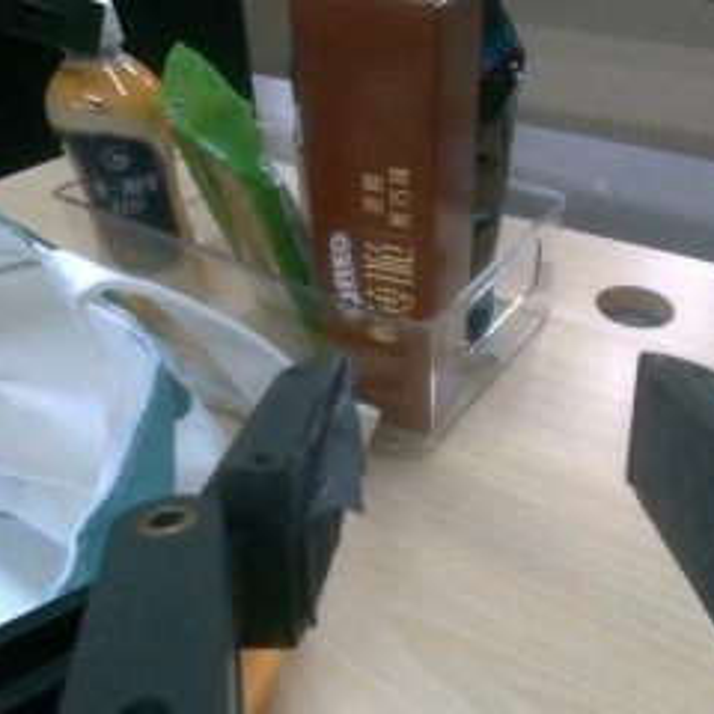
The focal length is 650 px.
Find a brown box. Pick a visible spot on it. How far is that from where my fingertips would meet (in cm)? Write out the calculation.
Where the fingertips would meet: at (484, 396), depth ≈ 11.2 cm
Brown box: at (385, 52), depth ≈ 21.2 cm
Forward = object depth - fingertip depth = 21.2 - 11.2 = 10.0 cm
Right of the fingertips ≈ -2.5 cm
Down from the fingertips ≈ -10.8 cm
Straight-line distance = sqrt(forward^2 + right^2 + down^2) = sqrt(10.0^2 + (-2.5)^2 + (-10.8)^2) = 14.9 cm
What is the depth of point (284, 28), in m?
1.770
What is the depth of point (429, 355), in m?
0.272
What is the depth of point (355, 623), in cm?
24.1
